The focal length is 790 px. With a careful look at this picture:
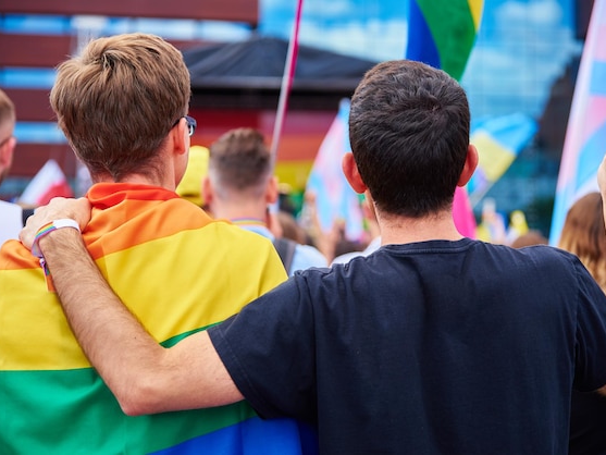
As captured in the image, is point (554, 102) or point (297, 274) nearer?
point (297, 274)

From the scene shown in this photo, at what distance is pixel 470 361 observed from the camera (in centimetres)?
165

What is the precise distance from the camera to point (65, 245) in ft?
5.79

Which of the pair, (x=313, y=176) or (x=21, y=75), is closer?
(x=313, y=176)

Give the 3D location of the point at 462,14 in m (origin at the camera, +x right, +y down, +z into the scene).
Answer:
(0.63, -0.83, 3.12)

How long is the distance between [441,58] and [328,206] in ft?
20.0

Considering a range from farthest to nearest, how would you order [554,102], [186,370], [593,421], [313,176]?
[554,102] → [313,176] → [593,421] → [186,370]

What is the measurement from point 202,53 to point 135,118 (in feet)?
25.1

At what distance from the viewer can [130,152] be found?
188 centimetres

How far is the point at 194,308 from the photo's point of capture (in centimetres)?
174

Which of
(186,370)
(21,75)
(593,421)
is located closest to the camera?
(186,370)

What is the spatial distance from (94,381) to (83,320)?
0.48ft

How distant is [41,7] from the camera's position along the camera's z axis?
29.2 meters

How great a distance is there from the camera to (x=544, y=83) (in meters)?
51.3

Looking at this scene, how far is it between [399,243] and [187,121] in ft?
2.05

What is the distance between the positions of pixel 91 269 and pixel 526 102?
52.5 m

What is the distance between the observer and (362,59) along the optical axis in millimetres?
10127

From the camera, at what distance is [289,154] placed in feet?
65.9

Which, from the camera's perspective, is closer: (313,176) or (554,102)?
(313,176)

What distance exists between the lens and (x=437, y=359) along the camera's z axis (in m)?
1.65

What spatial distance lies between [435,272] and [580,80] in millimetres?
2410

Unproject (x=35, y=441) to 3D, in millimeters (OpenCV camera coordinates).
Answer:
(-583, 465, 1719)

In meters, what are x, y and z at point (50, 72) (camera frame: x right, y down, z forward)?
(-9.93, -6.10, 31.06)
